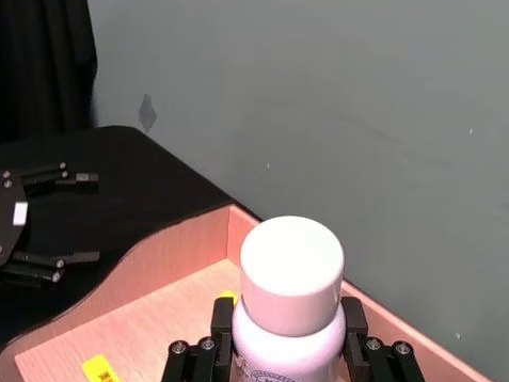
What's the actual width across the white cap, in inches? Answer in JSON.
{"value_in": 1.2}
